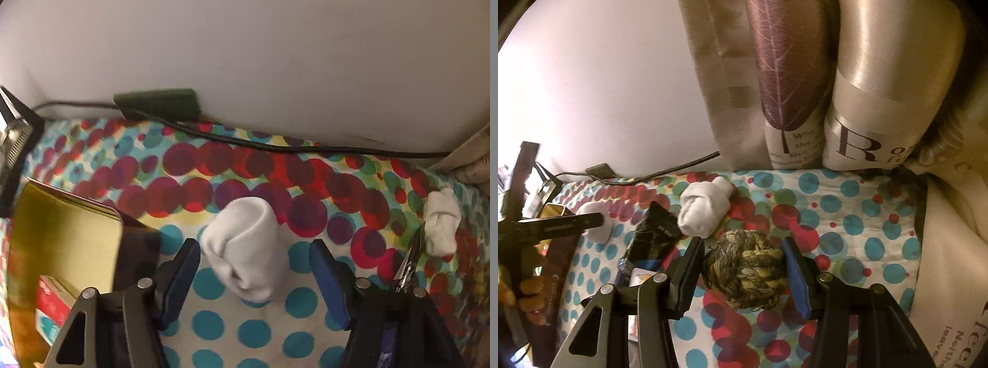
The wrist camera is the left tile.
How about the rolled white sock at <247, 247>, does it exceed 3 inches across?
1: Yes
2: No
2

Give me the range from the camera to the green adapter at <159, 101>.
1: 7 inches
2: 4 inches
1

Need the farther of the polka-dot bedsheet at <244, 334> and the rolled white sock at <247, 247> from the camera.
1: the rolled white sock
2: the polka-dot bedsheet
2

